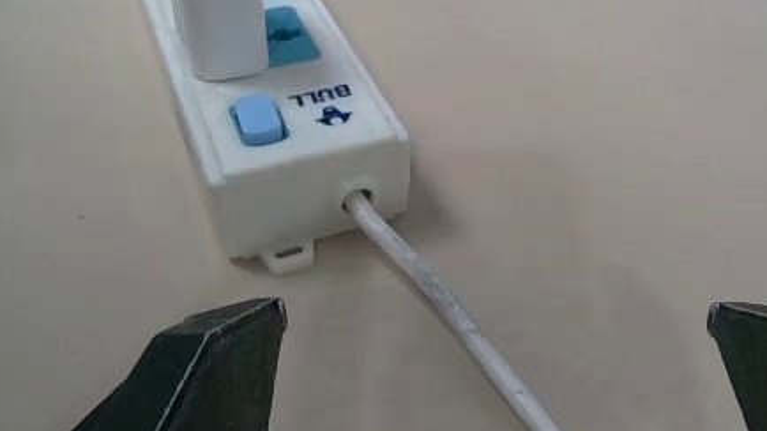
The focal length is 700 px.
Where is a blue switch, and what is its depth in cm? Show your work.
Location: (258, 119)
Edges: (238, 128), (278, 113)
Apparent size = √((278 - 238)² + (128 - 113)²) = 43 px
True size ≈ 1.0 cm
Distance from the camera = focal length × true size / apparent size = 700 × 1.0 / 43 = 16.3 cm
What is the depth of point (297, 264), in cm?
17.9
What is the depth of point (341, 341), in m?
0.166
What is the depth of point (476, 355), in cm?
15.8
